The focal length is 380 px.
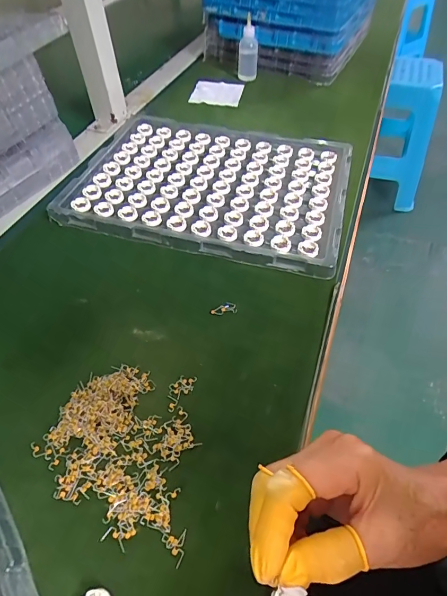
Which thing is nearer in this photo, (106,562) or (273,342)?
(106,562)

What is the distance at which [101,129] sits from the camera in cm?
61.6

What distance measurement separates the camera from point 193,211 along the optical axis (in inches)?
18.33

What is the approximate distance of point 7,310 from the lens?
15.26 inches

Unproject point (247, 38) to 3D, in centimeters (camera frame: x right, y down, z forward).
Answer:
(4.4, -47.1, 68.8)

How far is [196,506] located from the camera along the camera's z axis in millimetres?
271

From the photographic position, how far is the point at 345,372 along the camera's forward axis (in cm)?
114.9

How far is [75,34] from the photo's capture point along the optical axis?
53.6 cm

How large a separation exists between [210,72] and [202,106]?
0.141 metres

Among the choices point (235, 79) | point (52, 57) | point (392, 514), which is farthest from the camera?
point (235, 79)

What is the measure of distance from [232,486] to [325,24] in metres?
0.777

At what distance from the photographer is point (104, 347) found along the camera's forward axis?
35.5 cm

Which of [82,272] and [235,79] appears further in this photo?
[235,79]

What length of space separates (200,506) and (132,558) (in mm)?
54

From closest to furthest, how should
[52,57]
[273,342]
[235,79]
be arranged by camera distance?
[273,342]
[52,57]
[235,79]

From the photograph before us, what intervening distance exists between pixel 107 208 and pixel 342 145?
33.7 centimetres

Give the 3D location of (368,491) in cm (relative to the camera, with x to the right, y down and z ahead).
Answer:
(7.5, 10.1, 19.5)

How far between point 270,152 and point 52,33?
0.300m

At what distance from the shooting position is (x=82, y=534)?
0.852 feet

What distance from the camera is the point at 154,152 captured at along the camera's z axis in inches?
21.69

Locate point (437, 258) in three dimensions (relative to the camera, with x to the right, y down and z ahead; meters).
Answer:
(0.805, -0.148, 1.419)

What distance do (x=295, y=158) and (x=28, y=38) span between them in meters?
0.352

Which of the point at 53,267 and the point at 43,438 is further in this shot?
the point at 53,267
